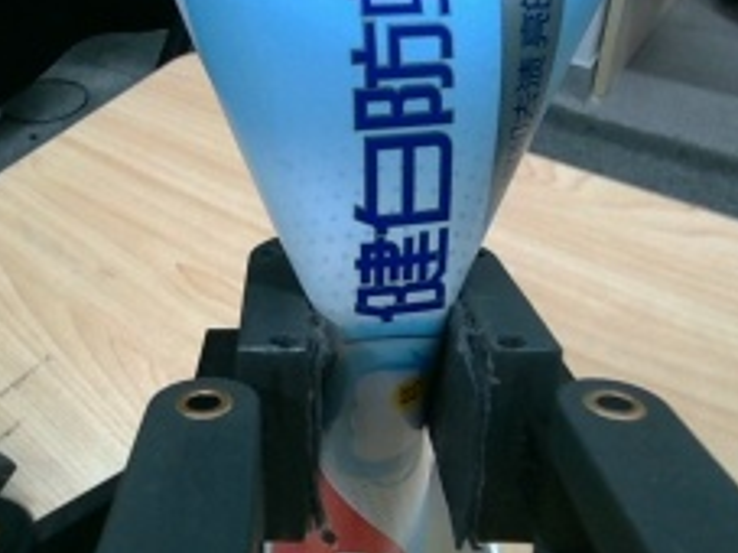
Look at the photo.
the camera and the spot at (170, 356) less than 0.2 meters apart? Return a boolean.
false

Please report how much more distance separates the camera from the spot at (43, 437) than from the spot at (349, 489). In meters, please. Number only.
0.21

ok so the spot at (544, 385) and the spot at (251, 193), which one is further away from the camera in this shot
spot at (251, 193)

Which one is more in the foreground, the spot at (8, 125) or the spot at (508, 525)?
spot at (508, 525)

